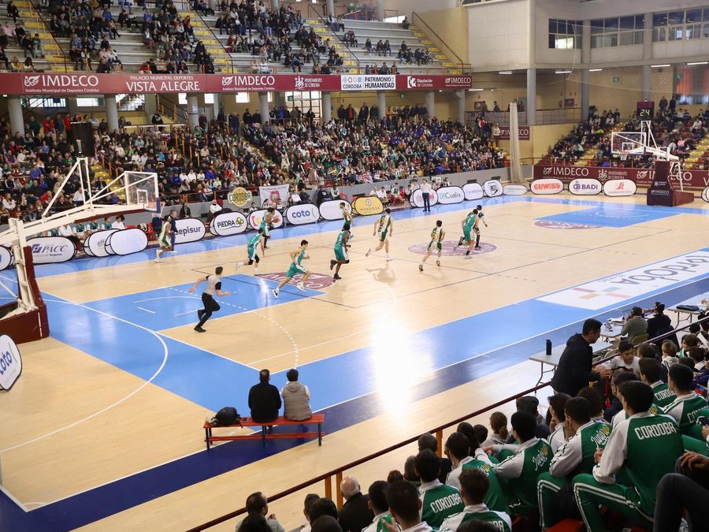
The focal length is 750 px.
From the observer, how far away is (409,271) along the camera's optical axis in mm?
22873

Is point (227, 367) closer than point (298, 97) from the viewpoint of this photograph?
Yes

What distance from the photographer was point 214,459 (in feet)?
35.4

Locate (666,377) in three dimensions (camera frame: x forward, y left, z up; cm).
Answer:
(861, -365, -131)

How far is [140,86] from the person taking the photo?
3526cm

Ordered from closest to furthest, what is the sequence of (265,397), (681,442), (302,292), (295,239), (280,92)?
(681,442)
(265,397)
(302,292)
(295,239)
(280,92)

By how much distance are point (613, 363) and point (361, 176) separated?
3056cm

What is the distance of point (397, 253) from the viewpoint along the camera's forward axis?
25914 millimetres

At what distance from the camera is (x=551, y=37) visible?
48899 mm

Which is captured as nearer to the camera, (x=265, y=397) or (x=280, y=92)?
(x=265, y=397)

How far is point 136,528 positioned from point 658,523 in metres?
6.57

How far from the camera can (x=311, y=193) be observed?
122 feet

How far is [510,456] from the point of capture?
242 inches

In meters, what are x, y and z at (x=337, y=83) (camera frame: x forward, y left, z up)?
(42.66, 0.96, 10.45)

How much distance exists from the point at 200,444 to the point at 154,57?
31.0 metres

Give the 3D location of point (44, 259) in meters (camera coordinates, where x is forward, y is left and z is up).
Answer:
(26.54, 10.84, 0.22)

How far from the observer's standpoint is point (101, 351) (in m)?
16.2

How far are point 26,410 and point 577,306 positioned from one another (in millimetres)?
12230

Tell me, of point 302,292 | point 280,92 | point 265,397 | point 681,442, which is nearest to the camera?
point 681,442

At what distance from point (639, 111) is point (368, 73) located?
17.8m

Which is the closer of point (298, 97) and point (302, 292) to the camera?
point (302, 292)

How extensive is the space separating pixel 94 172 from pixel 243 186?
21.7 ft

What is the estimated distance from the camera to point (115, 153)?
33.8 meters
